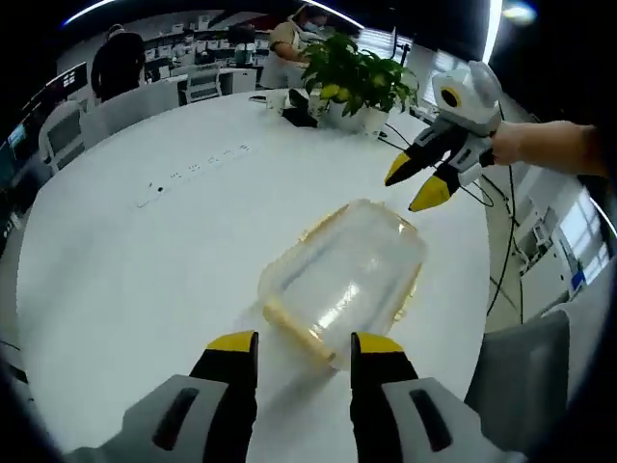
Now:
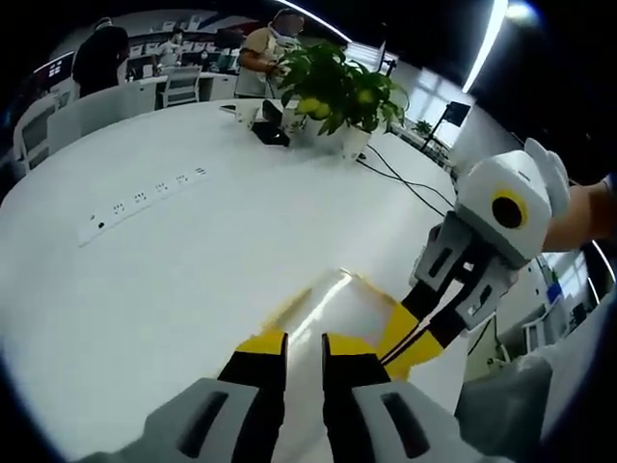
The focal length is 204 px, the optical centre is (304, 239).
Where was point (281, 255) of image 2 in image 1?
[317, 205]
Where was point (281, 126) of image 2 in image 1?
[308, 111]
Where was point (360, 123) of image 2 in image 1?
[378, 105]
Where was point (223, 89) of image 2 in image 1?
[243, 82]
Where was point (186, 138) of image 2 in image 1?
[223, 124]
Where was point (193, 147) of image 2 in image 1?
[231, 130]
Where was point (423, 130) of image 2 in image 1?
hidden
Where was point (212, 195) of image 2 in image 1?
[256, 165]
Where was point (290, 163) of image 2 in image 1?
[319, 141]
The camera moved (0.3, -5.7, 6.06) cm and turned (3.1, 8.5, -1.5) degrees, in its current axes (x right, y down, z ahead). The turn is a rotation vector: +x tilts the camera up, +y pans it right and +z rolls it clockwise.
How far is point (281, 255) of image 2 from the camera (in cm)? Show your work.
Match in image 1: (317, 205)
Lens distortion: small
Without the rotation = (317, 205) rotated by (-3.1, -8.5, 1.5) degrees = (287, 216)
Shift in y = 216 - 255 = -39 px
Pixels from centre = 216 - 239 = -23 px
Depth = (focal length * move down - pixels from centre * move ahead) / shift = (204 * (-5.7) - (-23) * 6.06) / (-39) = (-1162.8 - (-139.38)) / (-39) = -1023.42 / (-39) = 26.2 cm
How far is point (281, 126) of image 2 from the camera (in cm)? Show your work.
Match in image 1: (308, 111)
Lens distortion: too large to triangulate
Estimated depth ~ 57.1 cm
